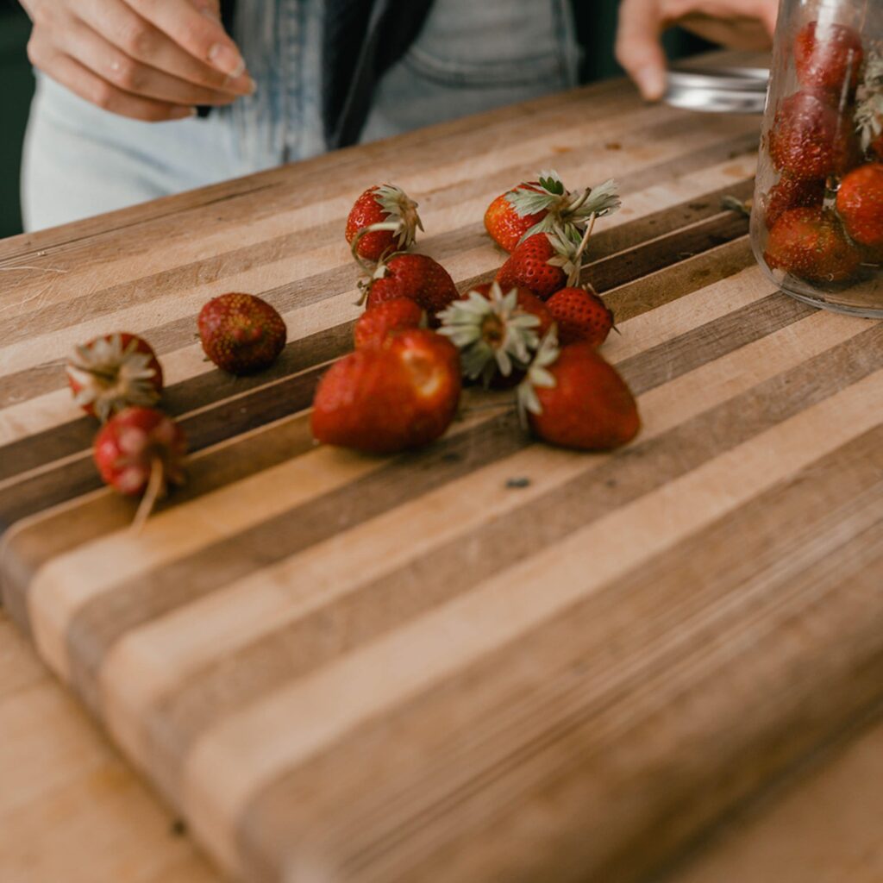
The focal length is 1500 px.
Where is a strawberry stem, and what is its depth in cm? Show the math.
Position in the image: (149, 494)
Endpoints: (136, 532), (161, 461)
Size in the image = √((161 − 136)² + (532 − 461)²) = 75 px
Actual size ≈ 2.2 cm
Distance = focal length × actual size ÷ size in the image = 1500 × 2.2 ÷ 75 = 44.0 cm
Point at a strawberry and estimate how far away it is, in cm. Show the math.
Position in the image: (391, 394)
Endpoints: (313, 429), (459, 362)
Size in the image = √((459 − 313)² + (429 − 362)²) = 161 px
Actual size ≈ 4.8 cm
Distance = focal length × actual size ÷ size in the image = 1500 × 4.8 ÷ 161 = 44.7 cm
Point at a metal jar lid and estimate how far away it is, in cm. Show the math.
Position in the image: (719, 89)
Endpoints: (666, 89), (767, 89)
Size in the image = 767 − 666 = 101 px
Actual size ≈ 4.9 cm
Distance = focal length × actual size ÷ size in the image = 1500 × 4.9 ÷ 101 = 72.8 cm
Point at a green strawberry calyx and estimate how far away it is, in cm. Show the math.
Position in the image: (563, 204)
Endpoints: (510, 204), (621, 203)
Size in the image = √((621 − 510)² + (204 − 203)²) = 111 px
Actual size ≈ 4.0 cm
Distance = focal length × actual size ÷ size in the image = 1500 × 4.0 ÷ 111 = 54.1 cm
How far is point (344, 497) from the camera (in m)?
0.444
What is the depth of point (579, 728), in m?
0.381
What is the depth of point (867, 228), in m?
0.498
